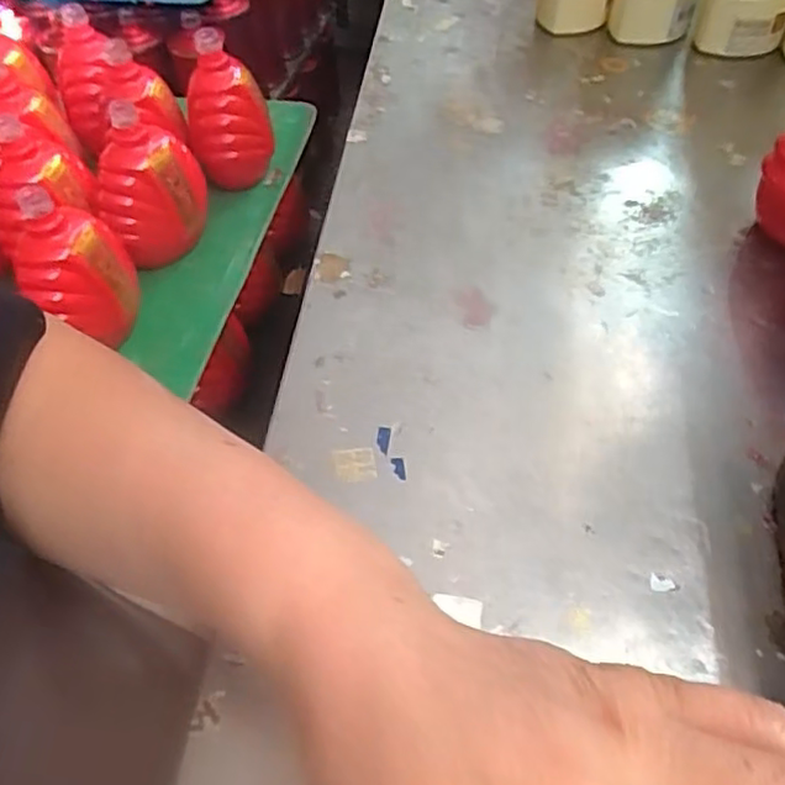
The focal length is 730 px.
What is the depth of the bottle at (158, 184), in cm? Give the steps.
Edge pixels: (138, 111), (138, 268)
True size ≈ 16.3 cm
Apparent size = 268 - 111 = 157 px
Distance = focal length * true size / apparent size = 730 * 16.3 / 157 = 75.8 cm
